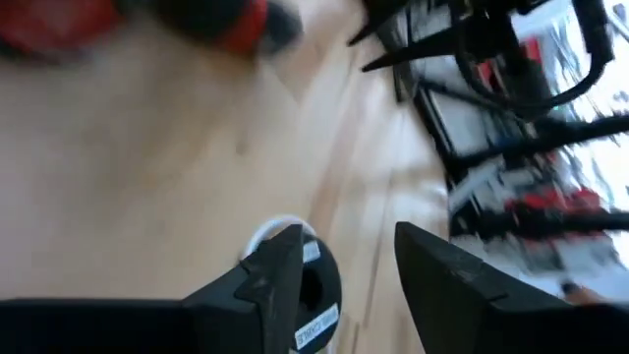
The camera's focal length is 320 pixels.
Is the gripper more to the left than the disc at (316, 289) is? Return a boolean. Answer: false
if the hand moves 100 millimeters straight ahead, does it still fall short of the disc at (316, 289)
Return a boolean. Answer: false
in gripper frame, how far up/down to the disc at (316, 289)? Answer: down by 71 millimeters
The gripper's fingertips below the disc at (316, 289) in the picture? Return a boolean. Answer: false
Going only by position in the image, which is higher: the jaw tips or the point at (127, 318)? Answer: the jaw tips
